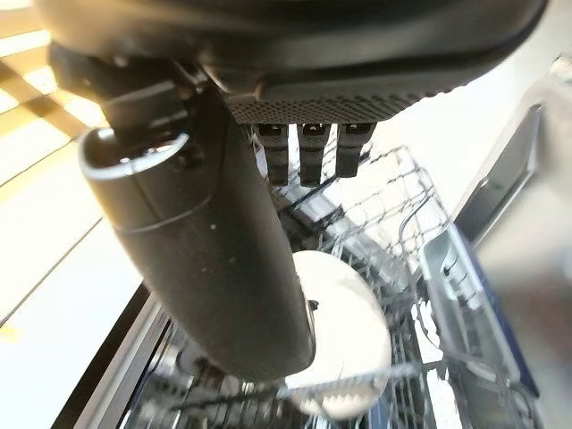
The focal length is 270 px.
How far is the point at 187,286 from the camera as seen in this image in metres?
0.07

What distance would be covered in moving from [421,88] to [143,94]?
0.06 m

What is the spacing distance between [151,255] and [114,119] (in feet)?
0.10

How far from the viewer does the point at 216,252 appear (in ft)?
0.22

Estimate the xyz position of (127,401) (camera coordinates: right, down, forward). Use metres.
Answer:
(-0.123, 0.138, 0.211)

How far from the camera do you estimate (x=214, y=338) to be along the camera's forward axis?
0.09 m

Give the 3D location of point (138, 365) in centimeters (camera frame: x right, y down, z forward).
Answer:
(-11.9, 11.5, 22.2)

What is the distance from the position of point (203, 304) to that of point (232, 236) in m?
0.03

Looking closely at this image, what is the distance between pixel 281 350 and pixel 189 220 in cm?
6.4

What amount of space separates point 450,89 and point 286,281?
0.07 meters

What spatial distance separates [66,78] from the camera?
0.05 m

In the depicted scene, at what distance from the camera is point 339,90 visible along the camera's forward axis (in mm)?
58

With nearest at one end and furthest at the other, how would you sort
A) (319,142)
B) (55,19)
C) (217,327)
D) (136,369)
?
1. (55,19)
2. (217,327)
3. (319,142)
4. (136,369)

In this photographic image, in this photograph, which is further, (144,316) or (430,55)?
(144,316)

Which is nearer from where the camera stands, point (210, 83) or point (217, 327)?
point (210, 83)

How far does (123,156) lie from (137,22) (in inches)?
0.98

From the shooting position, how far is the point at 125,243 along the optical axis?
7.0cm

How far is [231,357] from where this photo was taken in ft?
0.32

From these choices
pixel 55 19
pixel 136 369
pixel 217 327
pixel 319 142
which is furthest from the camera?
pixel 136 369

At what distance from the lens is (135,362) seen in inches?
8.59

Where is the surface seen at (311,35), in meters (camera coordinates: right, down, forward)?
(0.005, -0.033, 0.047)

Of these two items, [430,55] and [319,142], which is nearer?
[430,55]

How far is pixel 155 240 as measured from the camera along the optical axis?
0.210 ft
